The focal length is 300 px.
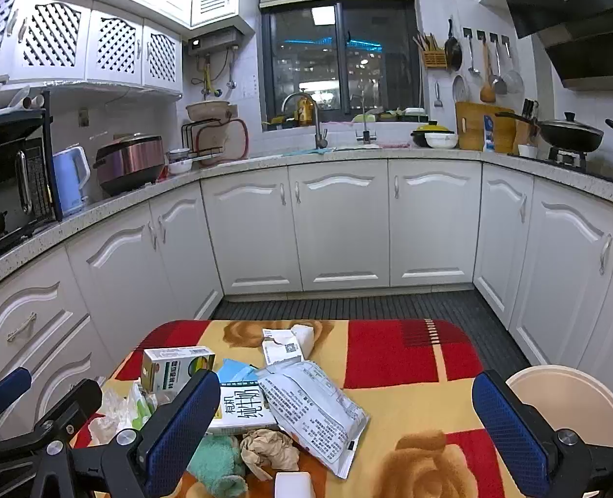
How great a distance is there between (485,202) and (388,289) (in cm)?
67.3

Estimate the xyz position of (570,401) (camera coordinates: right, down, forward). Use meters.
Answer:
(0.472, 0.261, 0.327)

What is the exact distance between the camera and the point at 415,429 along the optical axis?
0.868 ft

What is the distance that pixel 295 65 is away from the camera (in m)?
1.793

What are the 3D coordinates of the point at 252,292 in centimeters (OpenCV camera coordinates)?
(-29.7, 23.2, 160.6)

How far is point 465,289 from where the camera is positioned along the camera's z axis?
4.781ft

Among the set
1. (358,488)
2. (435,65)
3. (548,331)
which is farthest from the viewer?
(435,65)

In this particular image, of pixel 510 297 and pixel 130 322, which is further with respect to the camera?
pixel 510 297

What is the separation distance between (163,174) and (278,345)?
1.487 m

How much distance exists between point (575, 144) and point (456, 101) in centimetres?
85.4

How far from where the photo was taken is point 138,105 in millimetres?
1347

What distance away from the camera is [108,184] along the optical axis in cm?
107.6

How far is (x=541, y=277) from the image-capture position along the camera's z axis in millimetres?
782

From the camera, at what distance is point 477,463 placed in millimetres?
204

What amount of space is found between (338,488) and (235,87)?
2061 mm

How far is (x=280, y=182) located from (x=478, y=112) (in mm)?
1109

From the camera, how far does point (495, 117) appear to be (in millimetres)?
1239

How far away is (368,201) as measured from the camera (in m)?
1.367

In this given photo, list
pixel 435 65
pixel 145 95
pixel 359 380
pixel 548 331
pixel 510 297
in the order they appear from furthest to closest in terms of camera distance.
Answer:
pixel 435 65 > pixel 145 95 > pixel 510 297 > pixel 548 331 > pixel 359 380

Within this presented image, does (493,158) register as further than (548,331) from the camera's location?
Yes

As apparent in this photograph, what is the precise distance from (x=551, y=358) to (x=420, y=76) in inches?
70.33

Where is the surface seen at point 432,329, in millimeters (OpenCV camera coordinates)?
(198, 124, 430)

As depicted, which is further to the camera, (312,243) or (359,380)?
(312,243)
